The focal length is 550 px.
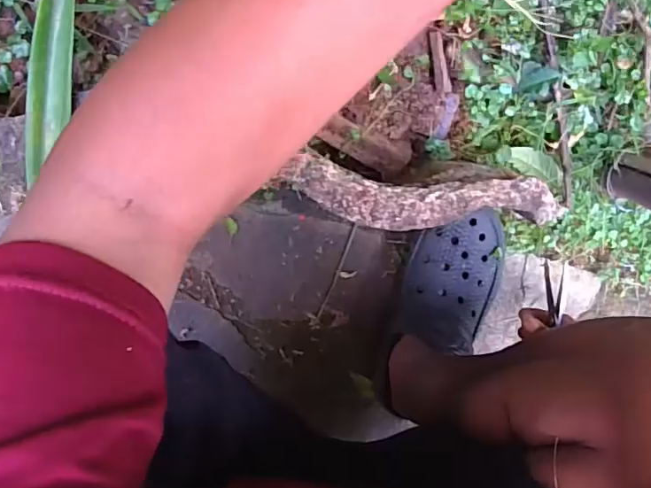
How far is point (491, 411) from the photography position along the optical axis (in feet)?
1.038

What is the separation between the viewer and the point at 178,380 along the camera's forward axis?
14.12 inches

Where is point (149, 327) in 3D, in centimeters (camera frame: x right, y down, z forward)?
(-5.9, 2.7, 17.4)

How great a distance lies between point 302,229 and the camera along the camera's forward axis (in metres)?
0.609

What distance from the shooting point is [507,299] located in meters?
0.631

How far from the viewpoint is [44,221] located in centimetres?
16.5

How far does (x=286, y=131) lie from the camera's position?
0.212 meters

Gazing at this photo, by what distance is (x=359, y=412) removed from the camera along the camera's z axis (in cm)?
68.2

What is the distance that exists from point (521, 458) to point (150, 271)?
0.705 ft

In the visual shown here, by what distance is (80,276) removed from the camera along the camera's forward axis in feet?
0.526

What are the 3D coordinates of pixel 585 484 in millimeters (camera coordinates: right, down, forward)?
(122, 113, 219)

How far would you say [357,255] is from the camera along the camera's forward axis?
618 mm

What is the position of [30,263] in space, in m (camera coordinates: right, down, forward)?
(-0.095, 0.005, 0.156)
